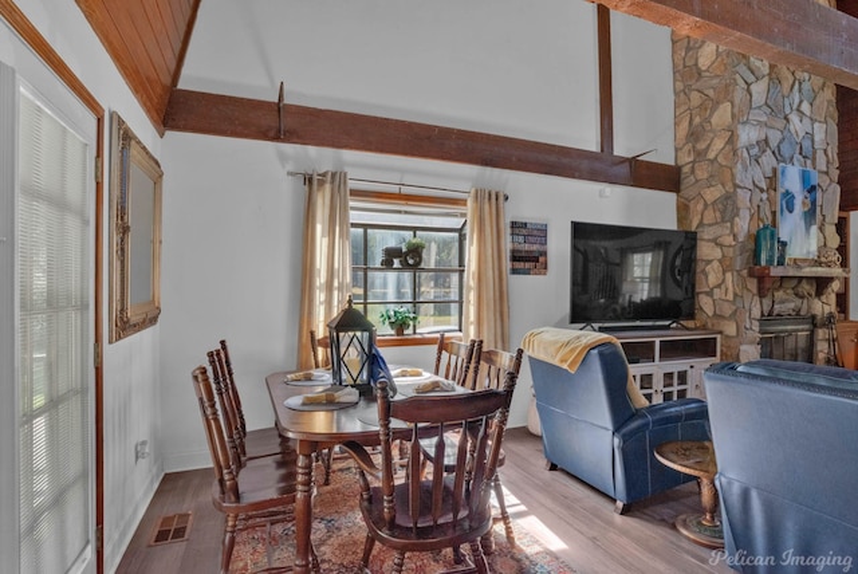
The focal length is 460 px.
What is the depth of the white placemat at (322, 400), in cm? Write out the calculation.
Edge pixels: (283, 403), (360, 396)
Real size ≈ 36.2 cm
Size in pixels = √((360 − 283)² + (403 − 396)²) = 77 px
Depth = focal length × real size ÷ size in pixels = 460 × 36.2 ÷ 77 = 216.3 cm
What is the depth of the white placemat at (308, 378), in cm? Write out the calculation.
Edge pixels: (284, 378), (331, 377)
Real size ≈ 28.6 cm
Size in pixels = √((331 − 284)² + (378 − 377)²) = 47 px
Depth = focal length × real size ÷ size in pixels = 460 × 28.6 ÷ 47 = 279.9 cm
